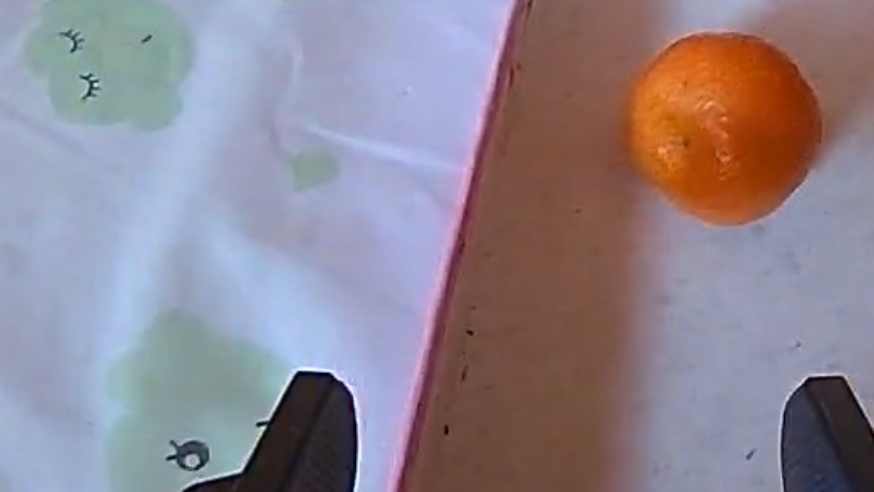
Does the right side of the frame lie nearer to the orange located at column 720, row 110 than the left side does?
yes
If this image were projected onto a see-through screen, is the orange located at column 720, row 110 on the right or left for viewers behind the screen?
left
